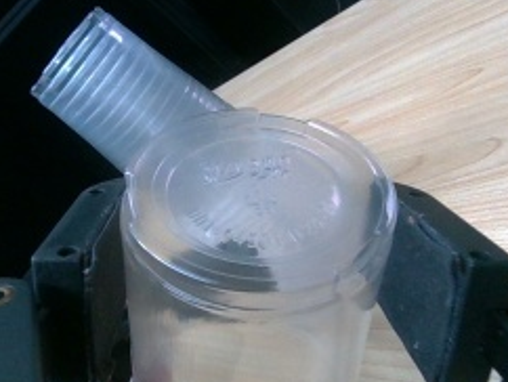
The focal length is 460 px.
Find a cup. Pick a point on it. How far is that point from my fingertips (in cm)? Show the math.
Where the fingertips would meet: at (241, 219), depth ≈ 11.2 cm
Cup: at (259, 200), depth ≈ 8.6 cm
Ahead = object depth − fingertip depth = 8.6 − 11.2 = -2.6 cm
Right of the fingertips ≈ 0.1 cm
Down from the fingertips ≈ -0.5 cm
Distance = √(ahead² + right² + down²) = √((-2.6)² + 0.1² + (-0.5)²) = 2.6 cm
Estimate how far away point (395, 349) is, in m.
0.202
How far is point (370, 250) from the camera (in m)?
0.080
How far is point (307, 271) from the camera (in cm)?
7.5
